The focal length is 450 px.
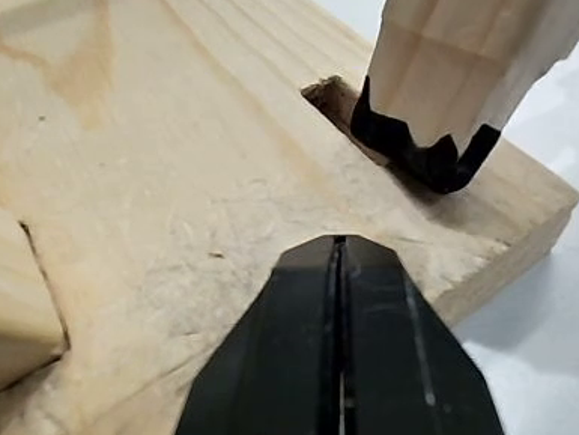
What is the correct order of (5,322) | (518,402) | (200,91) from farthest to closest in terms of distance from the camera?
(200,91) > (518,402) > (5,322)

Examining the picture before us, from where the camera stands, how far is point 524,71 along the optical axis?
3.74 inches

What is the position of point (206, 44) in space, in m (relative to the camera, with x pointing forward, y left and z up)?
(0.155, 0.027, 0.058)

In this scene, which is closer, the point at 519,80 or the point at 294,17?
the point at 519,80

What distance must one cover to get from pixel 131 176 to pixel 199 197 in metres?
0.020

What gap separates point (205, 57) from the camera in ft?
0.494

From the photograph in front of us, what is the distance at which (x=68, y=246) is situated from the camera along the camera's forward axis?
109 millimetres

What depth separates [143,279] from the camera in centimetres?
10.1

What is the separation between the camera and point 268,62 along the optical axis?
5.76 inches

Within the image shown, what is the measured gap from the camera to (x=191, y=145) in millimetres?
126

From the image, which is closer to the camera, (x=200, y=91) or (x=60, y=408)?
(x=60, y=408)

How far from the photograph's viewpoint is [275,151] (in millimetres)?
121

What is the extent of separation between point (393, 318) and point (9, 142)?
4.58 inches

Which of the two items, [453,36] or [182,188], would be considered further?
[182,188]

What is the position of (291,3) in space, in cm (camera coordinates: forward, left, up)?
(17.0, -0.1, 7.9)

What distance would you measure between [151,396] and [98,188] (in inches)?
2.24

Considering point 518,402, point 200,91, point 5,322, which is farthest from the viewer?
point 200,91

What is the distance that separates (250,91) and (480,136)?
2.72 inches

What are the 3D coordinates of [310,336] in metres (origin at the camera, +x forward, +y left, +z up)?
(0.065, -0.003, -0.017)

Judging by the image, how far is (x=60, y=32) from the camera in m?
0.163

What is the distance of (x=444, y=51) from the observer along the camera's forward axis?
0.327 feet

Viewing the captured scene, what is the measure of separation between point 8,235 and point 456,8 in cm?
10.5
